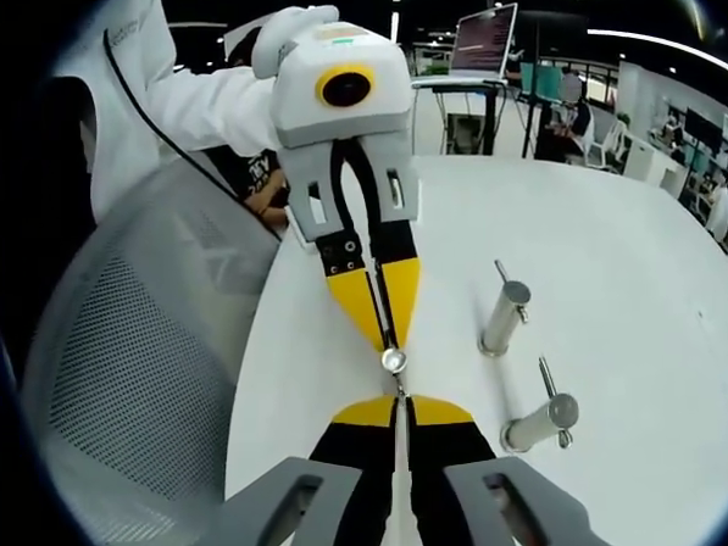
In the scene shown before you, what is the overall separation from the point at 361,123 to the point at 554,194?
1.322ft

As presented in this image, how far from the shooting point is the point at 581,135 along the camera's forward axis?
1332 millimetres

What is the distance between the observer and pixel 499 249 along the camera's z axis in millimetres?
260

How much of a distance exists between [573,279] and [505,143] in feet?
6.537

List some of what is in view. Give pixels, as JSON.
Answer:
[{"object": "monitor", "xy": [488, 39]}]

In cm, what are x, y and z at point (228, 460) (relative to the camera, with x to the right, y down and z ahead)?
(-10.8, 13.8, 13.6)

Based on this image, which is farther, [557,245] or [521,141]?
[521,141]

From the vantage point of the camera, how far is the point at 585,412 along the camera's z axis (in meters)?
0.118

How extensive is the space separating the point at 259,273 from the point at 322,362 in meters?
0.149

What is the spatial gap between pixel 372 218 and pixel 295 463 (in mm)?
127

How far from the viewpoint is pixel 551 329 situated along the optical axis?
0.584ft

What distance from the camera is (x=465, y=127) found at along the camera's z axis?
2042 mm

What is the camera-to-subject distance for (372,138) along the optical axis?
0.466 feet

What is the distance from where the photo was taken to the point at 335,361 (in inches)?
7.59

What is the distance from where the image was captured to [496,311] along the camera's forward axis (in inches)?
5.97

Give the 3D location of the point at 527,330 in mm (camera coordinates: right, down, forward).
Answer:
(138, 49, 183)

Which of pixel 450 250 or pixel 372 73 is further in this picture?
pixel 450 250

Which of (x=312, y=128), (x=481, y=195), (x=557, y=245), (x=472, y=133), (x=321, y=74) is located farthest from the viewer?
(x=472, y=133)
